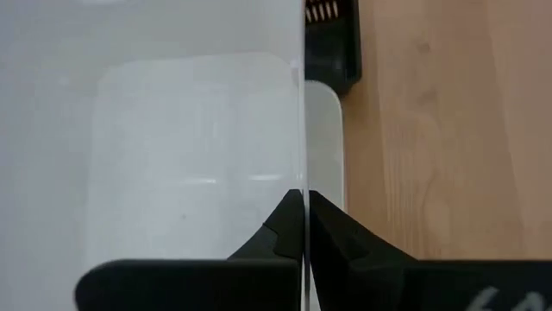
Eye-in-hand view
How far back from the lens is the spot at (488, 171)? Roughly is fine.
Answer: 21 centimetres
Where along the depth axis is the spot at (431, 174), counting from the camera? Roughly is fine.
Answer: 23 centimetres
What's the spatial distance between the spot at (103, 182) and the spot at (394, 127)? Roughly is fine.
Answer: 23 centimetres
How much farther off is the spot at (394, 127) than the spot at (103, 182)? Roughly is fine.
Answer: 5 centimetres
Tell me how far into the scene the spot at (79, 186) sits, measured from the camera. Roughly is fine.
Answer: 20 centimetres
Is the spot at (397, 230) less than 10 centimetres away from where the picture was taken? Yes or no?
Answer: no
Depth of the spot at (419, 135) from the viewer? Roughly is fine.
Answer: 23 centimetres
